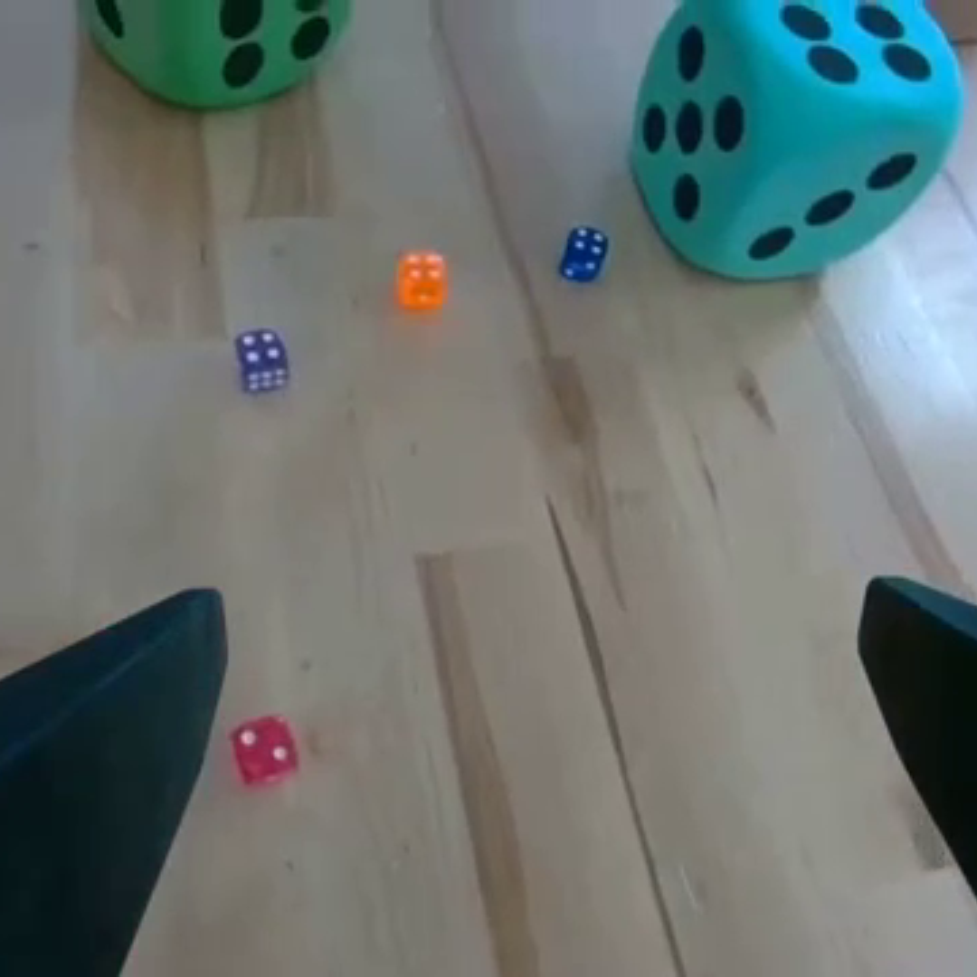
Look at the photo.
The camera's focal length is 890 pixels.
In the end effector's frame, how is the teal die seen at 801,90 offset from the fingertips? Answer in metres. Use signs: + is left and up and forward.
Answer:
-0.085, 0.074, 0.192
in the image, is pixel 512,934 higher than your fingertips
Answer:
no
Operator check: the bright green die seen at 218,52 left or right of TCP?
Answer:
left
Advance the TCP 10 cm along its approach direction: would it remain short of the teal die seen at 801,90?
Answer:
yes
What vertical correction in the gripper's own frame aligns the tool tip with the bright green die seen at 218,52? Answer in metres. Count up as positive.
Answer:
0.088
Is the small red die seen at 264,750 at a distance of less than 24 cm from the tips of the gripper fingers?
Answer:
yes
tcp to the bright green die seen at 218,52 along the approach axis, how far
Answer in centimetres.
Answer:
22.6
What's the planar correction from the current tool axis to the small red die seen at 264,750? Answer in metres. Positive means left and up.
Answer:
0.063, -0.078
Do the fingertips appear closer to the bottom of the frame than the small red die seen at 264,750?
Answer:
no
